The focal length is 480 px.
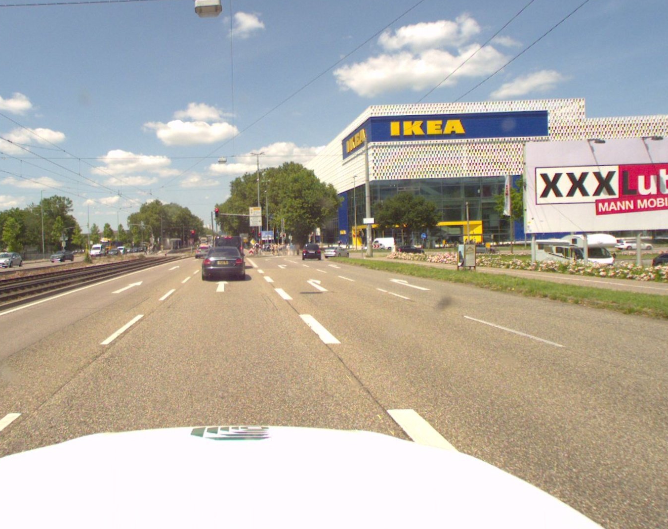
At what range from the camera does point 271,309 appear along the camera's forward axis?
36.3ft

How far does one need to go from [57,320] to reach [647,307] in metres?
12.1

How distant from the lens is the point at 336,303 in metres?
12.5

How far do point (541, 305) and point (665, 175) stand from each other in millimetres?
17288

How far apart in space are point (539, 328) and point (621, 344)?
1.45 metres

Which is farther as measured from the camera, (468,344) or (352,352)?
(468,344)

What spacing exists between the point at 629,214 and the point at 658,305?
16.3m

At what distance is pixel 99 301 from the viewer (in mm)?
12176

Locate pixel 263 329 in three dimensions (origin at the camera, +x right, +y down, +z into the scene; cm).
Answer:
(-130, 113, 841)

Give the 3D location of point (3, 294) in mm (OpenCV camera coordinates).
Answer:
(-12133, 1146, 15435)

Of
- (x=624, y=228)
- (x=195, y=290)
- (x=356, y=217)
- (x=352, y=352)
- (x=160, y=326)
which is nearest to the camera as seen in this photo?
(x=352, y=352)

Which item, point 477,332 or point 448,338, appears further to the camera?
point 477,332

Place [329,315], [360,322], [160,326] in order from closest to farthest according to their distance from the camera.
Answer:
[160,326], [360,322], [329,315]

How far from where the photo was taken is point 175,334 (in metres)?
7.80

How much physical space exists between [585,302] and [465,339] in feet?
20.0

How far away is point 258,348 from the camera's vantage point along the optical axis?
22.8ft

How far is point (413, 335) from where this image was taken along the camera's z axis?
27.3ft

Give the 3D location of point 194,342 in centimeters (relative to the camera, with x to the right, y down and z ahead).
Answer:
(-218, 119, 715)

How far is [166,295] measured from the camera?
543 inches

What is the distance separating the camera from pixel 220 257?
1907 centimetres

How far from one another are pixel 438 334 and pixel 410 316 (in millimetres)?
1961

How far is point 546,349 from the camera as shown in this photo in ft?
24.9

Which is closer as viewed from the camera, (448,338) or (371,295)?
(448,338)
